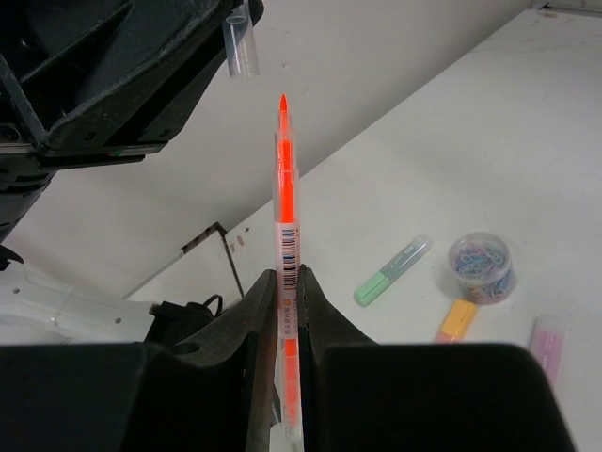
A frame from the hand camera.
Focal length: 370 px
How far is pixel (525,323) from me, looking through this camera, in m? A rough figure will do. around 0.36m
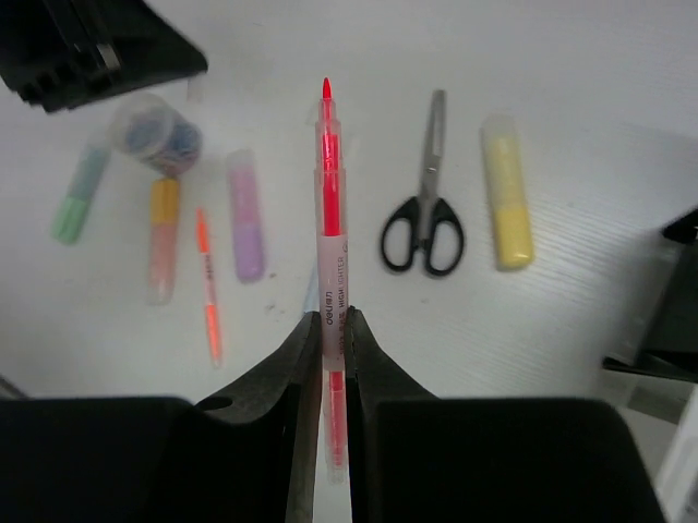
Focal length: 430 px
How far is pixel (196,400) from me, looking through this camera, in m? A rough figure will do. around 0.36m
